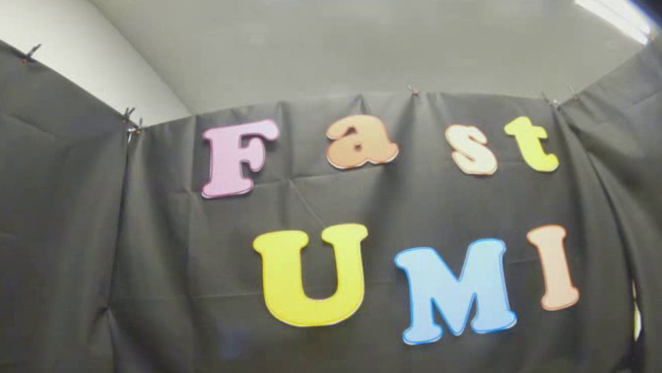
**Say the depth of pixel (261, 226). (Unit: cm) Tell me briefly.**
Relative to the camera, pixel (261, 226) sits at a depth of 101.7 cm.

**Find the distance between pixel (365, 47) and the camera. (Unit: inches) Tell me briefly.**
In camera coordinates, pixel (365, 47) has a depth of 99.4 in.

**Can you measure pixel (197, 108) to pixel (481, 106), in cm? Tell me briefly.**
Measured in 3D, the distance from pixel (197, 108) to pixel (481, 106) is 284.3 cm.

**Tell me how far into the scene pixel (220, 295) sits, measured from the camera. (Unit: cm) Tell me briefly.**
Pixel (220, 295) sits 89.5 cm from the camera.

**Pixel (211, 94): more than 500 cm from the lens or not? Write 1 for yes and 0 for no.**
0

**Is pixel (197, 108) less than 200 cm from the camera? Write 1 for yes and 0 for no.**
0

